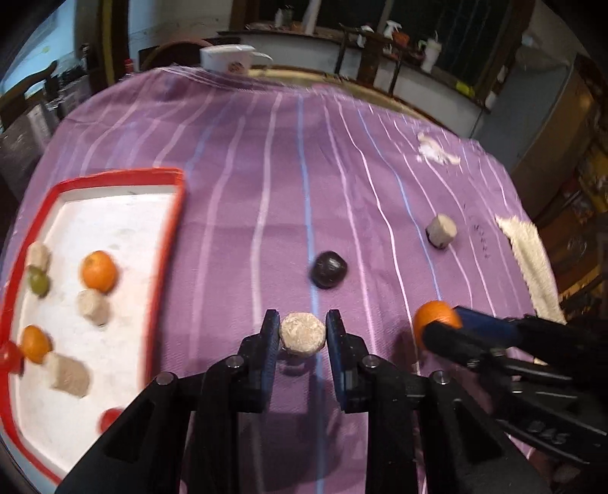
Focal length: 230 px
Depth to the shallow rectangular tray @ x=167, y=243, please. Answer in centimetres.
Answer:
14.7 cm
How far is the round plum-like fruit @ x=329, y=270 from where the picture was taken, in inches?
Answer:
6.7 in
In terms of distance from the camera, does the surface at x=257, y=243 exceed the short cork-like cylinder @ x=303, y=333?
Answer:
yes
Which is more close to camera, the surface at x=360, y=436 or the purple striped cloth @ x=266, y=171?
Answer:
the surface at x=360, y=436
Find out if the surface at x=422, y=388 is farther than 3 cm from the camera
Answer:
yes
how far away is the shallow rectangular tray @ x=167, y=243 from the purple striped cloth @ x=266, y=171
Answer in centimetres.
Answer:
13.5 cm
